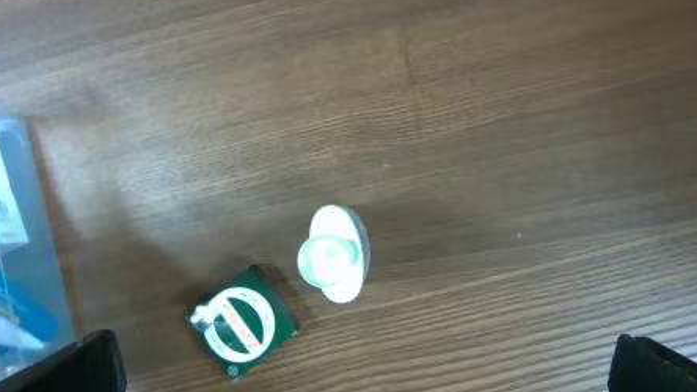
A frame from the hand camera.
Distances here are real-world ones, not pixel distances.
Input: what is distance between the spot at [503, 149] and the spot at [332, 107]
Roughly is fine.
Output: 14 centimeters
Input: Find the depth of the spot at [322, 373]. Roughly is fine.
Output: 42 centimeters
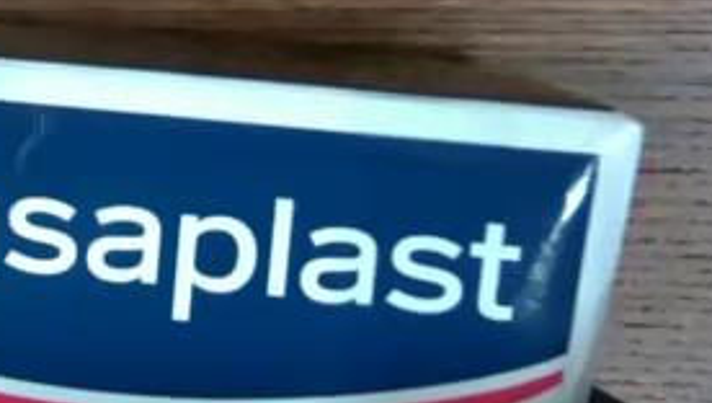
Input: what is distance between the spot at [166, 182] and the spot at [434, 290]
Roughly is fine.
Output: 2 centimeters
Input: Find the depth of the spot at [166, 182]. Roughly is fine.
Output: 7 centimeters
